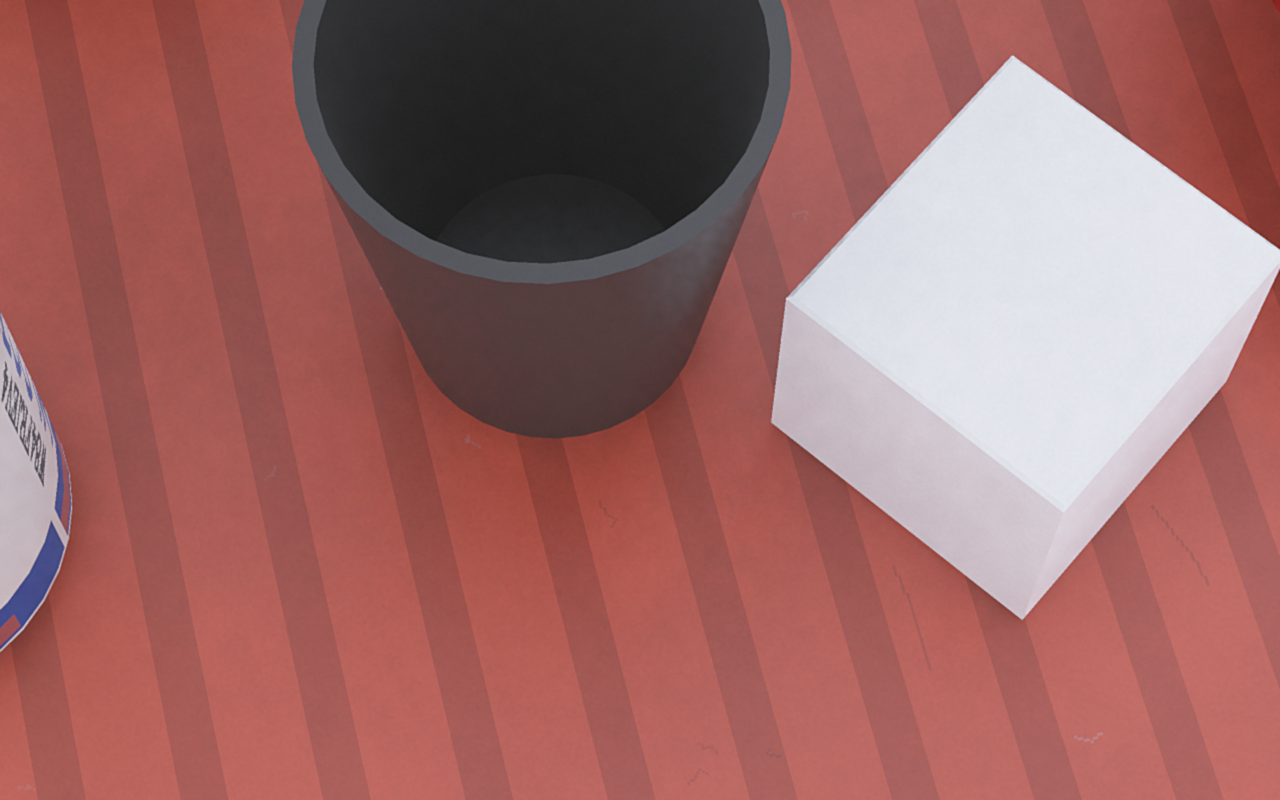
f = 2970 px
measured depth of the cup located at 545,183 = 49.0cm
depth to the point at 414,155 = 46.4cm
estimated depth of the point at 484,175 = 48.5cm
the block located at 1017,333 to the cup located at 545,183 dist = 9.5cm
camera depth of the block located at 1017,333 = 43.1cm
the point at 469,363 camera range = 44.4cm
the point at 636,559 distance from viewpoint = 46.8cm
